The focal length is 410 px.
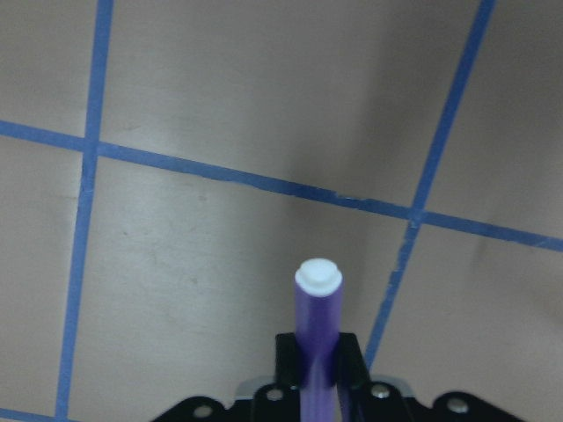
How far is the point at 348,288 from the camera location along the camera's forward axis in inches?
12.63

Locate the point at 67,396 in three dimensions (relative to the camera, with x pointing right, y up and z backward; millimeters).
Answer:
(-181, -153, -340)

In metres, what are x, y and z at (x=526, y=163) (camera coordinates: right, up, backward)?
(0.177, 0.036, -0.297)

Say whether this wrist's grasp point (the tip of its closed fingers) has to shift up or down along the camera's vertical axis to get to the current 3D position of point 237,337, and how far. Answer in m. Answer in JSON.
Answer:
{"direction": "down", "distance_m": 0.043}

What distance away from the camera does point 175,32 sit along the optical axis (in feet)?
0.871

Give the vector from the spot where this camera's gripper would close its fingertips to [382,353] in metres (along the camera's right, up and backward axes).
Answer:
(0.069, -0.060, -0.178)

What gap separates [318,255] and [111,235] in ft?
0.512

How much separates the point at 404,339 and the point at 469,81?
20.4cm

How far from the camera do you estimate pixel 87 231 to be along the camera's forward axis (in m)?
0.301

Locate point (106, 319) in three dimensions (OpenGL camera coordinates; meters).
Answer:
(-0.140, -0.084, -0.322)

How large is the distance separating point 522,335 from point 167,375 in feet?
0.970

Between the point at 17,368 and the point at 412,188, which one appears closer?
the point at 412,188

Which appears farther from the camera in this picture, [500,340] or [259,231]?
[500,340]

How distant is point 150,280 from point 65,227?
7.3 centimetres

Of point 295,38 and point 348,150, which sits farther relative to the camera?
point 348,150

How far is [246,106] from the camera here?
0.280 m

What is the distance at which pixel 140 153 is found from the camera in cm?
28.7

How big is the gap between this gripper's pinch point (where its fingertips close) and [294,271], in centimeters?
15.5

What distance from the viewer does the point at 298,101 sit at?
280mm

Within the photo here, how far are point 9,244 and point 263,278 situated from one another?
191mm

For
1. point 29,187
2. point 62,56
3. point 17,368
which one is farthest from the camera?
point 17,368

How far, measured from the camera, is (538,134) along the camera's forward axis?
291mm

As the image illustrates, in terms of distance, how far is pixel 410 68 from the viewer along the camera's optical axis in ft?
0.906

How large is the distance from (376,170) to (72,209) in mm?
223

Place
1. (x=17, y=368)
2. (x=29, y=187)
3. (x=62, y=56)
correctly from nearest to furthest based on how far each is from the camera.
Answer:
(x=62, y=56)
(x=29, y=187)
(x=17, y=368)

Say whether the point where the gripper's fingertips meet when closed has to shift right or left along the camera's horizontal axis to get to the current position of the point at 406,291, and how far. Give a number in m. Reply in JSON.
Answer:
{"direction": "right", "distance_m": 0.085}

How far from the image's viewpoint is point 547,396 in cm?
35.5
